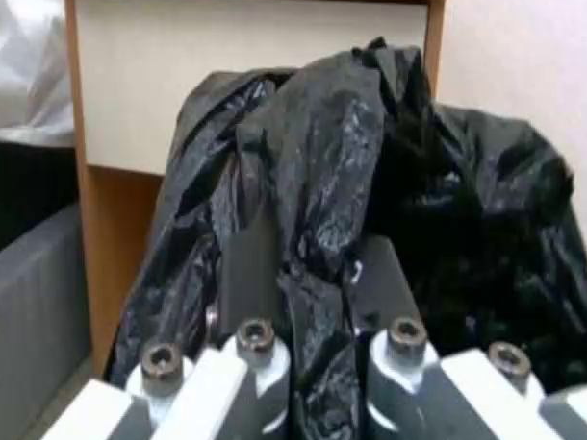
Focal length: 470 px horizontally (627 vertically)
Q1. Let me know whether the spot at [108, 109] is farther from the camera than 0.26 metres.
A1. Yes.

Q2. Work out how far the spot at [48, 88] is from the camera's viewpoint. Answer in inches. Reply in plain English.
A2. From the viewpoint of this photo, the spot at [48, 88] is 22.4 inches away.

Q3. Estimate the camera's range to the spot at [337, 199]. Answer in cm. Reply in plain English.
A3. The camera sees the spot at [337, 199] at a depth of 11.7 centimetres.

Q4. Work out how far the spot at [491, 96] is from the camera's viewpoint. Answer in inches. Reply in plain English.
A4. In this image, the depth of the spot at [491, 96] is roughly 29.4 inches.

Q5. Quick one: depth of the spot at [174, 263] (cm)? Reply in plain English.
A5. In camera coordinates, the spot at [174, 263] has a depth of 13.1 centimetres.

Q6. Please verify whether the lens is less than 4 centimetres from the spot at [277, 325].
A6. No.

